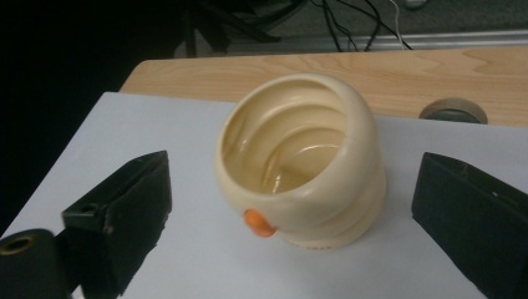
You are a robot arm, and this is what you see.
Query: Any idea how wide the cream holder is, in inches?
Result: 3.7
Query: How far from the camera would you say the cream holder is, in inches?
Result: 9.3
